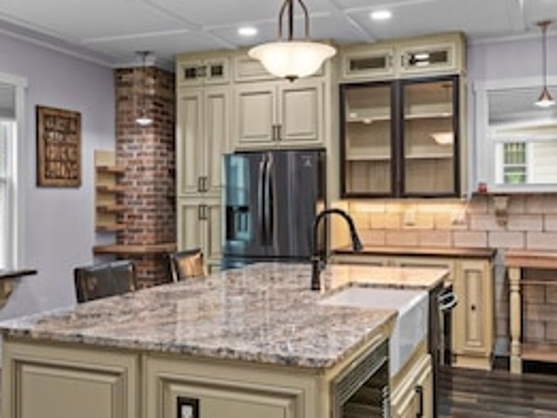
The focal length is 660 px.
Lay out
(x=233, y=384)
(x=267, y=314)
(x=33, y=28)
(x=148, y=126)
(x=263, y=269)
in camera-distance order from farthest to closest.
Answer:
(x=148, y=126) → (x=33, y=28) → (x=263, y=269) → (x=267, y=314) → (x=233, y=384)

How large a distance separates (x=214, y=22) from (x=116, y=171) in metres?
2.08

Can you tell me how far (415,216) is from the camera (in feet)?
19.2

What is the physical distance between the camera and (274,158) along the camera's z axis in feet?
18.4

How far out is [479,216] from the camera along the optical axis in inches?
223

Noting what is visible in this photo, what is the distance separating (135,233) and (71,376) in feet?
13.3

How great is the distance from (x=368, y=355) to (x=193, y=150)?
409 centimetres

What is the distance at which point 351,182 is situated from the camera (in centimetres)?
575

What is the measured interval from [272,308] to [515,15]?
3.33 meters

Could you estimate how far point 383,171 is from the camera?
5736 mm

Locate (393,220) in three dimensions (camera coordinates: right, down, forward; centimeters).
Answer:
(102, 10, 590)

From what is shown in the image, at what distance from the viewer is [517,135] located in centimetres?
540

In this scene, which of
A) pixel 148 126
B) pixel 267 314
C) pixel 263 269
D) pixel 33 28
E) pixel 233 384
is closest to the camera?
pixel 233 384

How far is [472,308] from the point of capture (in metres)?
5.12

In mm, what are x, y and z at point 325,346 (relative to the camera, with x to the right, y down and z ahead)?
(137, 405, 1964)

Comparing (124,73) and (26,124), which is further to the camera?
(124,73)

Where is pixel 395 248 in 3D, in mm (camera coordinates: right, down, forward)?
(1000, 335, 5703)

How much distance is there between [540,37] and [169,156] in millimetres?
3451

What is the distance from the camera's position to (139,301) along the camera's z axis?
2.78 m

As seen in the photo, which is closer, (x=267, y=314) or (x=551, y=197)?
(x=267, y=314)

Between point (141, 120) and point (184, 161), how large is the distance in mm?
579

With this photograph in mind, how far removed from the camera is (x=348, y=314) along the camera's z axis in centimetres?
249

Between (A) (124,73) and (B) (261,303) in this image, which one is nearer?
(B) (261,303)
